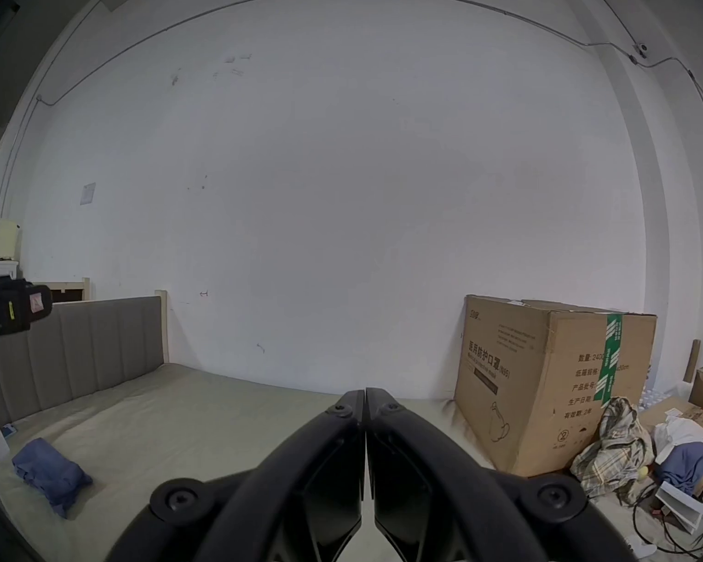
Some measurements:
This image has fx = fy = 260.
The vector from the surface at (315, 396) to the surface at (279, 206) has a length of 87.4 centimetres.
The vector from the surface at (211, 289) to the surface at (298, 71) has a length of 127.1 centimetres.
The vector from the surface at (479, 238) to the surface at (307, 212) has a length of 79.3 centimetres.
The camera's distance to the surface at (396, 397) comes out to 112.2 centimetres.
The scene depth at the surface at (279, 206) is 116.1 centimetres.
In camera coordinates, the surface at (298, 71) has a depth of 115.2 centimetres.
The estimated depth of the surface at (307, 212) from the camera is 115.0 centimetres.
